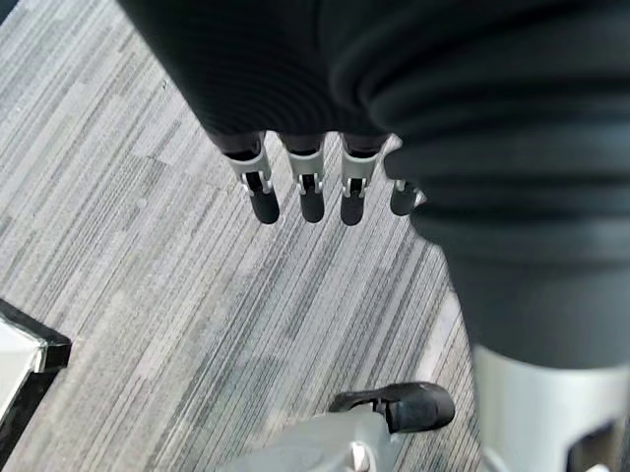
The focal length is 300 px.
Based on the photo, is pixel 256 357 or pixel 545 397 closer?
pixel 545 397

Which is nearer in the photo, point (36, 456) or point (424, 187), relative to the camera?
point (424, 187)

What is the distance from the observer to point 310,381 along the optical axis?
1.597 feet

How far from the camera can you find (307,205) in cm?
18.4

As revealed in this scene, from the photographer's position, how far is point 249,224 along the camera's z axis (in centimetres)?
53.9

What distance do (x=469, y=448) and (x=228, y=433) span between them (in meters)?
0.378

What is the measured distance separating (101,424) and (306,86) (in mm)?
655

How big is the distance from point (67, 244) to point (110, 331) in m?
0.189

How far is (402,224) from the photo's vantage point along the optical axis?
20.69 inches

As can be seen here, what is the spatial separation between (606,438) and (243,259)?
0.506 meters

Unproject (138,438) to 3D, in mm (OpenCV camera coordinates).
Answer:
(-305, 318, 491)

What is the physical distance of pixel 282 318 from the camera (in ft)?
1.655

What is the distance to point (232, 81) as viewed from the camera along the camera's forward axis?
73mm

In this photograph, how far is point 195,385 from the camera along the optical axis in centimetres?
49.7

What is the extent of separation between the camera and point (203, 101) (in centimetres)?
8.1

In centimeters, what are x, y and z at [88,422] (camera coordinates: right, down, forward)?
(-39.4, 29.6, 49.7)

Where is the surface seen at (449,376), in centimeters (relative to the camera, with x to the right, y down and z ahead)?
(20.1, 20.9, 47.7)

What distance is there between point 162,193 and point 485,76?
2.017 feet

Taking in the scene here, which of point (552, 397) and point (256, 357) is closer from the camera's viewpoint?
point (552, 397)

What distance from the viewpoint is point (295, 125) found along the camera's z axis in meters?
0.088

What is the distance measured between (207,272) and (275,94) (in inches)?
19.63
